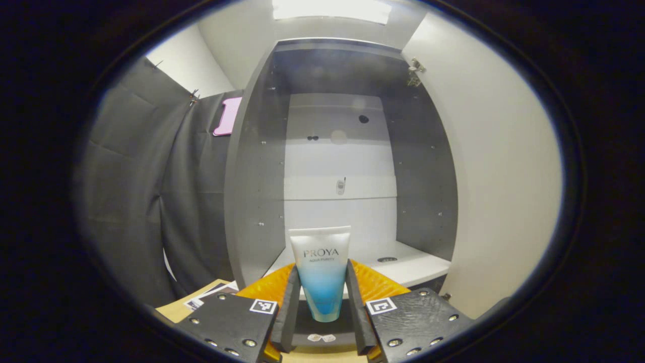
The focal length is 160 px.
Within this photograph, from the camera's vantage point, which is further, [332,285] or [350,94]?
[350,94]

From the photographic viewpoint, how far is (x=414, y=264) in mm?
256

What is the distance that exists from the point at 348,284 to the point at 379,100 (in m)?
0.740

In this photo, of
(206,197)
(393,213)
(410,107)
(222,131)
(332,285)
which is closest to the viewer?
(332,285)

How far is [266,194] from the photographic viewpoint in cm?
33.0

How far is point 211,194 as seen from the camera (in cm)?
71.8

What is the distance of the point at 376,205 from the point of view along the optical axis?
497 millimetres

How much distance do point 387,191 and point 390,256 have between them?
0.250m

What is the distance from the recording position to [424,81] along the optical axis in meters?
0.258

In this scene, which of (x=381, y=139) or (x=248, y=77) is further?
(x=248, y=77)

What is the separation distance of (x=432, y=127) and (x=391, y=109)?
10.33 inches

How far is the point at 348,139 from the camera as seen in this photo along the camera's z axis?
543 mm

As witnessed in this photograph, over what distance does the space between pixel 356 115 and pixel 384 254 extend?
553mm

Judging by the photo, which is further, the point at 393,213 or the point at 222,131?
the point at 222,131

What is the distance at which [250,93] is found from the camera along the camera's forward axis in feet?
0.709

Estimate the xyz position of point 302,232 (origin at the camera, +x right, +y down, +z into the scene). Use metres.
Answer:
(-0.015, 0.046, 0.123)

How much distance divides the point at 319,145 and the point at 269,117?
0.758 ft

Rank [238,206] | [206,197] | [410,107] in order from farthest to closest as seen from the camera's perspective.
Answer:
[206,197], [410,107], [238,206]

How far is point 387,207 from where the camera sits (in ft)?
1.628

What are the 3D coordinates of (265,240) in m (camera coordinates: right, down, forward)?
(-0.114, 0.135, 0.299)

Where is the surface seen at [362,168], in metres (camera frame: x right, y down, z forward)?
(0.139, -0.055, 0.521)

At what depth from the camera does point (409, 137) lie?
40.0cm

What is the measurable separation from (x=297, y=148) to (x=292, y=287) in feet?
1.605
